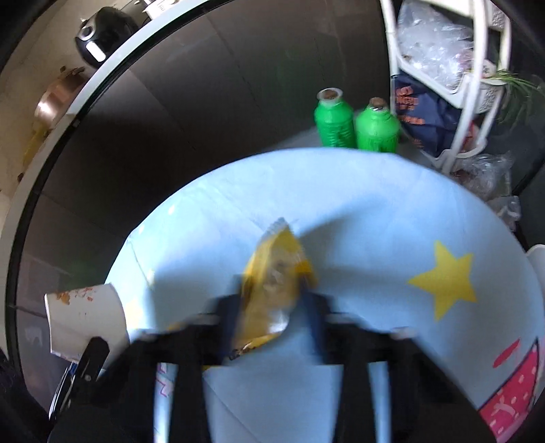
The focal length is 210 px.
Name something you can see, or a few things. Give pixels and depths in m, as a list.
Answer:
- yellow snack wrapper [276, 283]: 0.109 m

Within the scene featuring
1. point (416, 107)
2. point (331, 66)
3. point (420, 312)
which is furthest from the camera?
point (331, 66)

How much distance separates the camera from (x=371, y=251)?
11.8 centimetres

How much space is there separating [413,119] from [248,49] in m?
0.577

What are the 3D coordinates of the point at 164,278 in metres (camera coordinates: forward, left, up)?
(0.168, 0.098, -0.048)

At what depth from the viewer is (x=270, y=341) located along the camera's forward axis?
0.119m

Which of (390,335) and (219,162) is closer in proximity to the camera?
(390,335)

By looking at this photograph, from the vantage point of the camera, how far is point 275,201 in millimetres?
155

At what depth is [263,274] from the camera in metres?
0.107

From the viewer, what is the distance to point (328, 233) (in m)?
0.132

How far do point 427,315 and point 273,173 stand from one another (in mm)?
151

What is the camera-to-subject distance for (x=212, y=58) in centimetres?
49.8

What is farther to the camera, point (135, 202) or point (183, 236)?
point (135, 202)

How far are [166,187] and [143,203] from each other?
6.14 inches

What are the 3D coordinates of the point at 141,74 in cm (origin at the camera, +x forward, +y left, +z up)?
(44.7, 43.2, 49.9)

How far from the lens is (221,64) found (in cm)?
52.6

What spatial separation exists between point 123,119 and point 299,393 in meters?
0.881

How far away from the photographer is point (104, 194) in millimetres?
585
